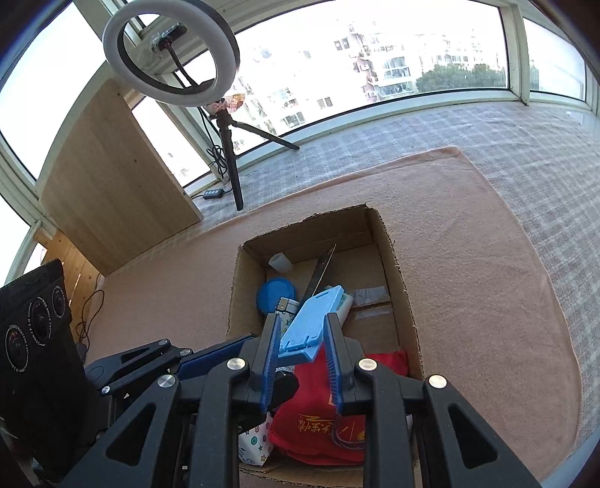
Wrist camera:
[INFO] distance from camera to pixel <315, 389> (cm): 16.1
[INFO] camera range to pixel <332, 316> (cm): 11.3
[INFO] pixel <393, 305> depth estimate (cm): 22.3
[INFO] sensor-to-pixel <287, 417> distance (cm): 15.5
